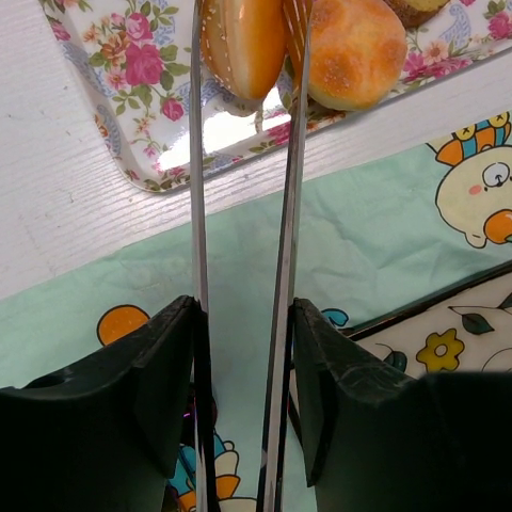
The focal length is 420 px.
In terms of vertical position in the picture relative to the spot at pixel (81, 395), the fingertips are further up.
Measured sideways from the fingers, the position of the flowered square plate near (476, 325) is 15.1 cm to the right.
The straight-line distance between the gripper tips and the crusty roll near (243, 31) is 14.3 cm.
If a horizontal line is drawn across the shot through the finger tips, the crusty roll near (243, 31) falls above it.
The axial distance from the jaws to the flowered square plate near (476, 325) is 6.3 cm.
